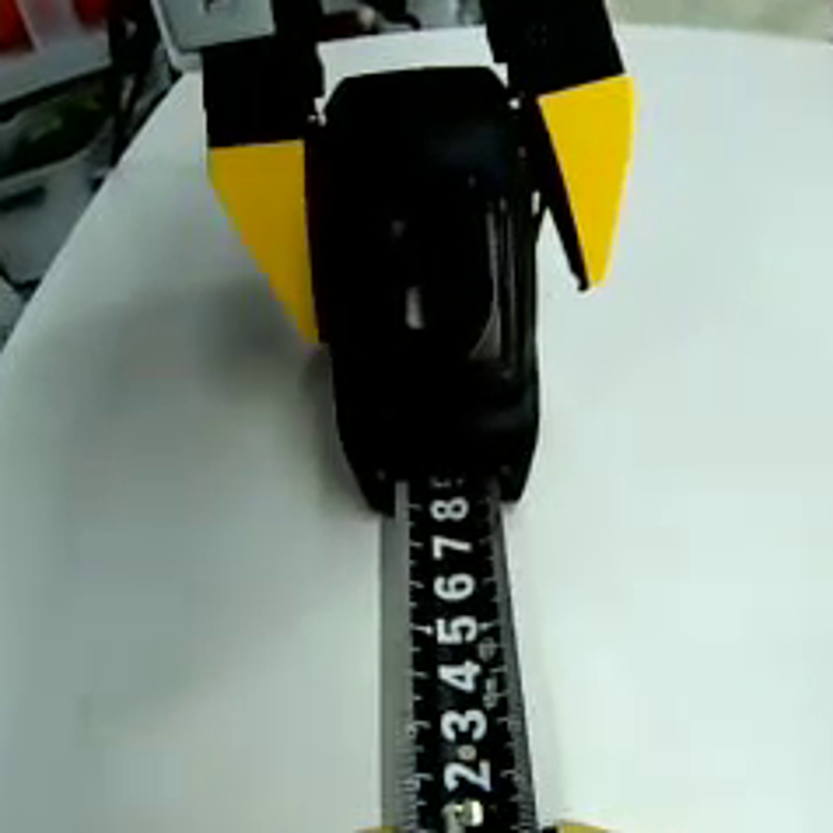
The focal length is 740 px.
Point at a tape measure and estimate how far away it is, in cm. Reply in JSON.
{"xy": [470, 831], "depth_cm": 11.5}
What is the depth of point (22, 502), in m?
0.18
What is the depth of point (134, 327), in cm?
23.2
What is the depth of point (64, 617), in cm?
15.9
